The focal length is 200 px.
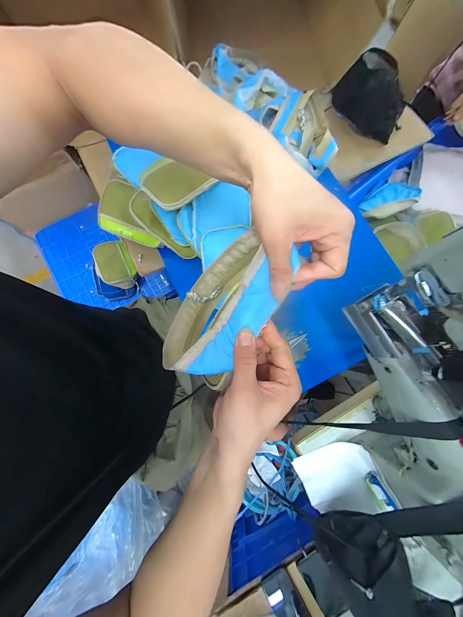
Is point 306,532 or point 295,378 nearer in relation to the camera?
point 295,378

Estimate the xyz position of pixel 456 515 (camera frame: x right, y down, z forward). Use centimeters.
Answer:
(25.8, 23.8, 23.1)

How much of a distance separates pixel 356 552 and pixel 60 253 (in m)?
1.240

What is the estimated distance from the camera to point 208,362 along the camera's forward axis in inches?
8.50

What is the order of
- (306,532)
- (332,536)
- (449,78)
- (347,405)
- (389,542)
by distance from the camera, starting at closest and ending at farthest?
(389,542), (332,536), (347,405), (306,532), (449,78)

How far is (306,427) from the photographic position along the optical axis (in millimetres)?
411

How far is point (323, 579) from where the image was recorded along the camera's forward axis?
2.068 ft

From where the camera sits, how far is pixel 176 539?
0.217 meters

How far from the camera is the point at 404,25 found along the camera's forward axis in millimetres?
1402

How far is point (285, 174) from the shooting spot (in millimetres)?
167

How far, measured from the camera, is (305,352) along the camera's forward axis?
0.503m

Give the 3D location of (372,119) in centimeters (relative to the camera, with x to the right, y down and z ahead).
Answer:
(48.1, -64.5, 68.5)

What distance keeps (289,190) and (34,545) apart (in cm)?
34.9

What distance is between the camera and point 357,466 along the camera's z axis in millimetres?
368

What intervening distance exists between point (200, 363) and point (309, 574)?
0.986 meters

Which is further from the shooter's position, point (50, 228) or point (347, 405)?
point (50, 228)

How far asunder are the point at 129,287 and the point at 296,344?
27.03 inches

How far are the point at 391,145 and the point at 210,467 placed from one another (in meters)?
0.975

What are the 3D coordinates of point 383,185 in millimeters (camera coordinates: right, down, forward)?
(562, -454, 744)

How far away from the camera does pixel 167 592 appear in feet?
0.645

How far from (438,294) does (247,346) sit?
0.562ft

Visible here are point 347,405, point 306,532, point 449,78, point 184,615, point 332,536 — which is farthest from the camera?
point 449,78
